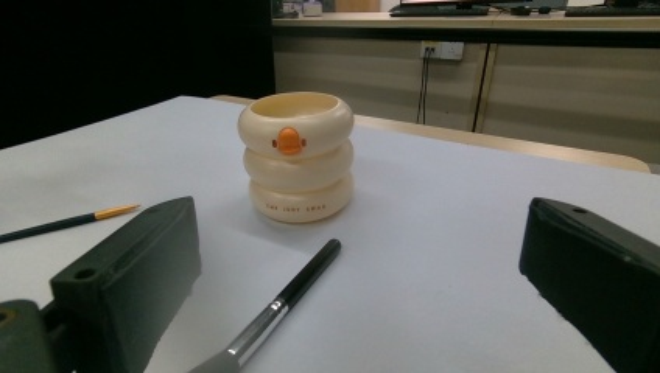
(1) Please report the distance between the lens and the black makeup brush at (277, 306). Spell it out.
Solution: Eight inches.
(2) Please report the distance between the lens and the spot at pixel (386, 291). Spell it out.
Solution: Nine inches.
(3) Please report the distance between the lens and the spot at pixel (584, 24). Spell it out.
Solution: Thirty-seven inches.
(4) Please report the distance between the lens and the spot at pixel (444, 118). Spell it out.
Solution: Sixty-one inches.
